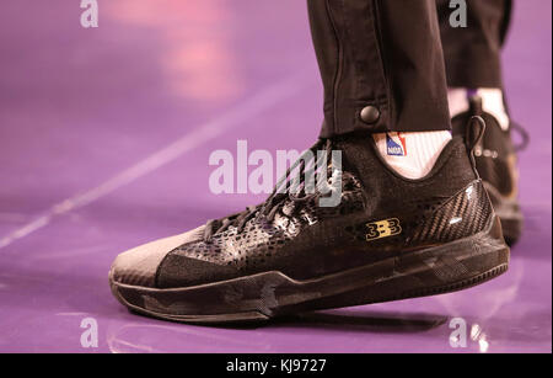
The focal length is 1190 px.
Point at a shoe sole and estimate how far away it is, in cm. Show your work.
Location: (327, 288)
Edges: (128, 307), (508, 259)
Apparent size = √((508 − 128)² + (307 − 259)²) = 383 px
Physical size ≈ 30.5 cm
Depth = focal length × physical size / apparent size = 1190 × 30.5 / 383 = 94.8 cm
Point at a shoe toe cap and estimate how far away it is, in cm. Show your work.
Location: (148, 260)
Edges: (111, 281), (202, 228)
Apparent size = √((202 − 111)² + (281 − 228)²) = 105 px
Physical size ≈ 8.7 cm
Depth = focal length × physical size / apparent size = 1190 × 8.7 / 105 = 98.6 cm
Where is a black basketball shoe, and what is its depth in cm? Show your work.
Location: (327, 244)
Edges: (113, 292), (493, 211)
Apparent size = √((493 − 113)² + (292 − 211)²) = 389 px
Physical size ≈ 31.0 cm
Depth = focal length × physical size / apparent size = 1190 × 31.0 / 389 = 94.8 cm
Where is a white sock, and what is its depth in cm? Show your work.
Location: (412, 152)
Edges: (380, 153), (443, 149)
Apparent size = √((443 − 380)² + (153 − 149)²) = 63 px
Physical size ≈ 5.1 cm
Depth = focal length × physical size / apparent size = 1190 × 5.1 / 63 = 96.3 cm
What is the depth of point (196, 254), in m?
0.972
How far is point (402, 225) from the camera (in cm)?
94.4
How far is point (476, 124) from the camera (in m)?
0.979
